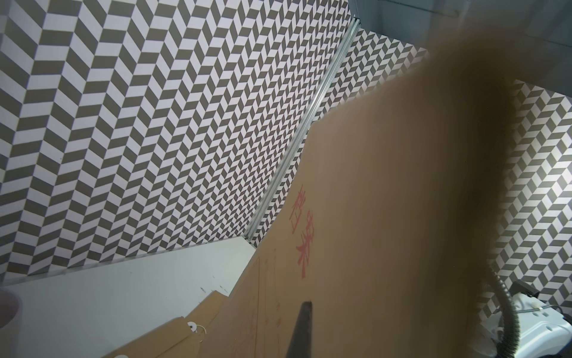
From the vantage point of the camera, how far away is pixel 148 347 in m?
0.373

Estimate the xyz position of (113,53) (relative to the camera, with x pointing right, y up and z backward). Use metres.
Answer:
(-0.312, 0.214, -0.329)

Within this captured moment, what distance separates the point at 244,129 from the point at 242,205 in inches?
11.93

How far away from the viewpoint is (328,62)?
78.3 cm

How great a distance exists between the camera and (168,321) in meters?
0.435

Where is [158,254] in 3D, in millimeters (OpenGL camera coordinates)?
(-407, -162, -556)

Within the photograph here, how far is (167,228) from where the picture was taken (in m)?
0.577

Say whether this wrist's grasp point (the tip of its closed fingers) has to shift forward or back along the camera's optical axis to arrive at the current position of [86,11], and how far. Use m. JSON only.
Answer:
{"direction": "forward", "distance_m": 0.193}

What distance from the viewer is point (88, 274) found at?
1.383 ft

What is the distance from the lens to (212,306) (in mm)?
515

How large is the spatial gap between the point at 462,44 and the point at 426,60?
1.1 cm

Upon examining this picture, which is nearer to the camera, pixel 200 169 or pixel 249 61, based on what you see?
pixel 249 61

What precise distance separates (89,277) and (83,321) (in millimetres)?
93

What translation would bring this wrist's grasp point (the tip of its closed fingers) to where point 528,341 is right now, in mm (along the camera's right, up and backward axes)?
(281, -123, -150)

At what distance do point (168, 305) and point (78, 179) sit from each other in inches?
11.91

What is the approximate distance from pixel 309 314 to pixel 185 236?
2.248ft

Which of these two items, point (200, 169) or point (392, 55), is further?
point (392, 55)

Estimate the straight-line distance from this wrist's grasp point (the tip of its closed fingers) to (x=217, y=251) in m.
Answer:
0.691

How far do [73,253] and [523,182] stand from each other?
3.880 feet

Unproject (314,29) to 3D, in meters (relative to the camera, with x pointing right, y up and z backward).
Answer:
(0.037, 0.493, -0.642)

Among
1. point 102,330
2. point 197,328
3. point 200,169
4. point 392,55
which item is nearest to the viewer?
point 102,330

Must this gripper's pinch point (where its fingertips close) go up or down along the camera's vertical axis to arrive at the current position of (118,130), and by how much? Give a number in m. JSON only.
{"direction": "up", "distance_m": 0.161}

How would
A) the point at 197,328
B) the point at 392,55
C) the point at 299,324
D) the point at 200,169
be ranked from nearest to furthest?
1. the point at 299,324
2. the point at 197,328
3. the point at 200,169
4. the point at 392,55

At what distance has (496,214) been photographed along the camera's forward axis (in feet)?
0.207

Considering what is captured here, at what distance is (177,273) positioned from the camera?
0.541 meters

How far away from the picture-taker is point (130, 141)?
1.329ft
